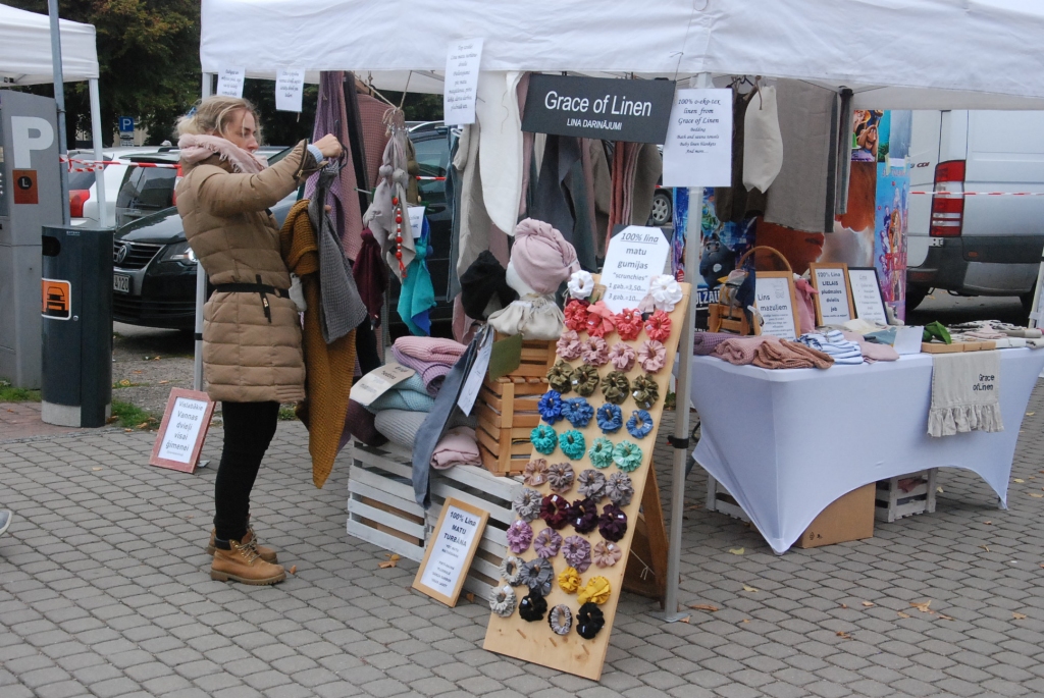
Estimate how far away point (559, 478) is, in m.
3.518
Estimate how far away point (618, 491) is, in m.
3.402
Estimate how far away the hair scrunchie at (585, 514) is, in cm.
343.9
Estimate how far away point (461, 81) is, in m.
4.059
